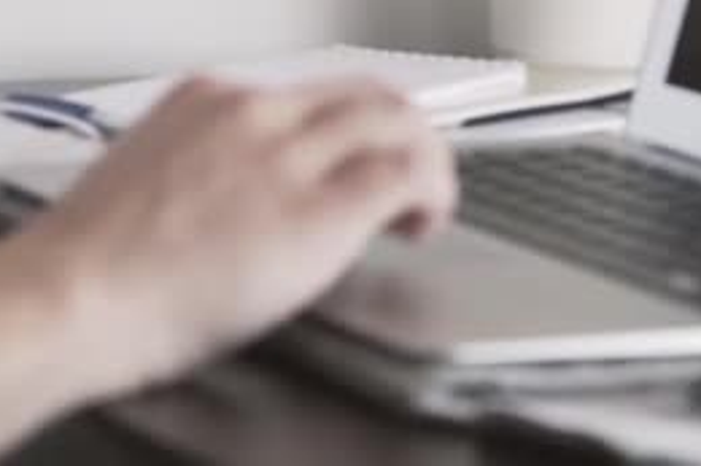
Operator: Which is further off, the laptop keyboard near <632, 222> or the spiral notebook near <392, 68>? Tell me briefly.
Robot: The spiral notebook is further away.
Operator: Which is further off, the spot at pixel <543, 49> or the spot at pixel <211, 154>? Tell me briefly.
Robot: The spot at pixel <543, 49> is further away.
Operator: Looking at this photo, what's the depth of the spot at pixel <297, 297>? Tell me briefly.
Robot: Close to 1.028 meters.
